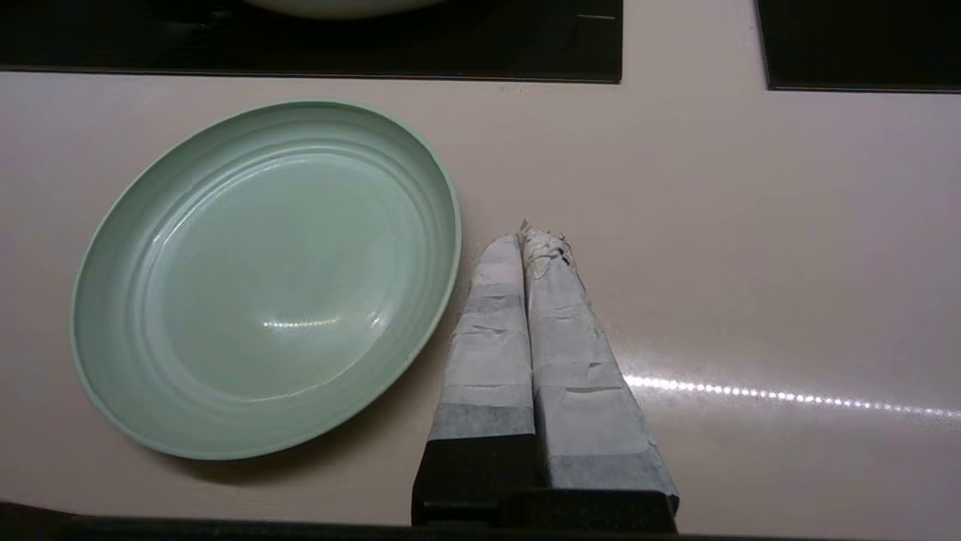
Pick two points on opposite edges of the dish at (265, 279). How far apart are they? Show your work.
Real size ~ 19.3 cm
Opposite edges: (97, 406), (432, 155)
Size in pixels = sqrt((432 - 97)**2 + (406 - 155)**2) = 419 px
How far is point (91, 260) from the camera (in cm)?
24.6
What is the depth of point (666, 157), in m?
0.268
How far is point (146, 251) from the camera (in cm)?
26.5
